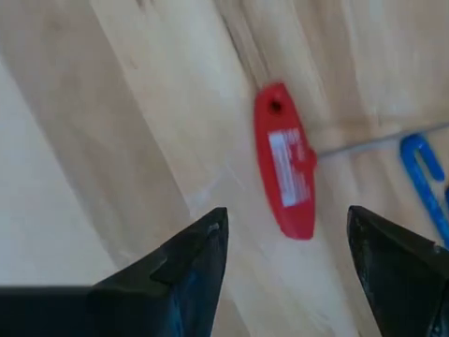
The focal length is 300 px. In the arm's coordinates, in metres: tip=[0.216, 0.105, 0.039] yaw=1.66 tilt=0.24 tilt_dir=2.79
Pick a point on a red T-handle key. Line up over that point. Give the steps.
Red T-handle key: pixel (284, 178)
Where the gripper would land: (277, 194)
Offset right in the picture ≈ 0.004 m
Offset up in the picture ≈ 0.008 m
Picture right, in the arm's axes = (cos(yaw), sin(yaw)) = (cos(1.66), sin(1.66)) = (-0.089, 0.996)
Picture up, in the arm's axes = (-sin(yaw), cos(yaw)) = (-0.996, -0.089)
Move = offset right * picture right + offset up * picture up = 0.004 * (-0.089, 0.996) + 0.008 * (-0.996, -0.089) = (-0.008, 0.003) m
Target = tip + move = (0.216, 0.105) + (-0.008, 0.003) = (0.208, 0.108) m
Length of the move = sqrt((-0.008)^2 + 0.003^2) = 0.009 m
Lined up to begin with (within 0.02 m)? 0.009 < 0.02, so yes
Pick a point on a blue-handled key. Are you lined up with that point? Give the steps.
Blue-handled key: pixel (438, 187)
Where the gripper would land: (277, 194)
Offset right in the picture ≈ 0.097 m
Offset up in the picture ≈ -0.002 m
Picture right, in the arm's axes = (cos(yaw), sin(yaw)) = (cos(1.66), sin(1.66)) = (-0.089, 0.996)
Picture up, in the arm's axes = (-sin(yaw), cos(yaw)) = (-0.996, -0.089)
Move = offset right * picture right + offset up * picture up = 0.097 * (-0.089, 0.996) + (-0.002) * (-0.996, -0.089) = (-0.007, 0.097) m
Target = tip + move = (0.216, 0.105) + (-0.007, 0.097) = (0.209, 0.202) m
Length of the move = sqrt((-0.007)^2 + 0.097^2) = 0.097 m
Lined up (within 0.02 m)? 0.097 >= 0.02, so no
